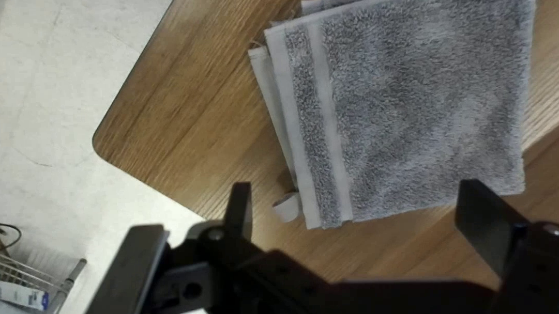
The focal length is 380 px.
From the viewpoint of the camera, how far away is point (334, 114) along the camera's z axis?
10.77 inches

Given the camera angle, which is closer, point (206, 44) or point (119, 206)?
point (206, 44)

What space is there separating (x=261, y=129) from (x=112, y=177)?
3.381ft

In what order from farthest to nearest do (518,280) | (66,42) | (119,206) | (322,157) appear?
(119,206) > (66,42) > (322,157) > (518,280)

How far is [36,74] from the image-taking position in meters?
1.053

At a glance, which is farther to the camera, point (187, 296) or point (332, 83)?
point (332, 83)

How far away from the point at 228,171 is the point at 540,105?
0.248 metres

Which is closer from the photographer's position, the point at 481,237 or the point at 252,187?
the point at 481,237

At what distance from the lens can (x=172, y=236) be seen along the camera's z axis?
4.284ft

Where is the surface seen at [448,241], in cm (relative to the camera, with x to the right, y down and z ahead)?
(15.5, 7.8, 34.4)

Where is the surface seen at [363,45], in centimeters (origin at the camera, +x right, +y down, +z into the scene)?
(5.6, -7.4, 25.0)

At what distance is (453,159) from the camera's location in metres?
0.285

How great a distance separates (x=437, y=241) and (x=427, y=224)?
22 mm

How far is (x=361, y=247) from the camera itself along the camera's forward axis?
354 mm

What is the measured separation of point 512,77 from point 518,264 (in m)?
0.192

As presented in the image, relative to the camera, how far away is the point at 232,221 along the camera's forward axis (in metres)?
0.125

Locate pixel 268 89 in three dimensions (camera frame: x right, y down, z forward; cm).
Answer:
(-0.8, -5.1, 28.1)

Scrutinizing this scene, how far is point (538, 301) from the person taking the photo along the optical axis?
78 mm

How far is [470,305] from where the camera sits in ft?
0.283

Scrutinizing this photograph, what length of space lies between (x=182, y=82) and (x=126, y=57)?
0.828 metres

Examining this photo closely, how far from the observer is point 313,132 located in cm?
27.8

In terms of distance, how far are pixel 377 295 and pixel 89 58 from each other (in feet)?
3.653

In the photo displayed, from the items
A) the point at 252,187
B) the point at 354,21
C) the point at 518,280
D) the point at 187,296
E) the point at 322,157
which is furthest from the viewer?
the point at 252,187
